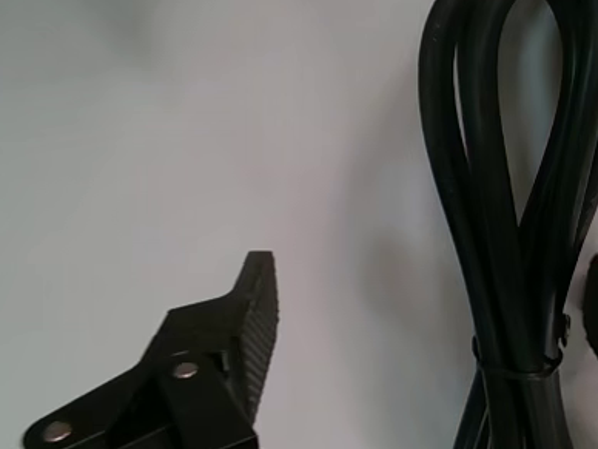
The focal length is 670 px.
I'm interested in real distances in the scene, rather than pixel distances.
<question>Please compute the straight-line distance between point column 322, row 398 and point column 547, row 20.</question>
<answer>A string stretched from point column 322, row 398 to point column 547, row 20 would measure 5.1 inches.</answer>
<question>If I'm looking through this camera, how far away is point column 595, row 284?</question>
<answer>Judging by eye, point column 595, row 284 is 5.7 inches from the camera.</answer>
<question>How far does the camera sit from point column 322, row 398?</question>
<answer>Measured from the camera, point column 322, row 398 is 8.3 inches away.</answer>
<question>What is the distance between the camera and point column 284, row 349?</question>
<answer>Measured from the camera, point column 284, row 349 is 8.4 inches away.</answer>
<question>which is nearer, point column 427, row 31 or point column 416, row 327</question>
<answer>Comparing how far point column 427, row 31 and point column 416, row 327 are from the camera, the nearer is point column 427, row 31.</answer>
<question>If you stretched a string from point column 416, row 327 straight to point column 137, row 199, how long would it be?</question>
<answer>The segment joining point column 416, row 327 and point column 137, row 199 has a length of 4.0 inches.</answer>
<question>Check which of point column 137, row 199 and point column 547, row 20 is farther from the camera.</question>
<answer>For point column 137, row 199 versus point column 547, row 20, the deeper object is point column 137, row 199.</answer>
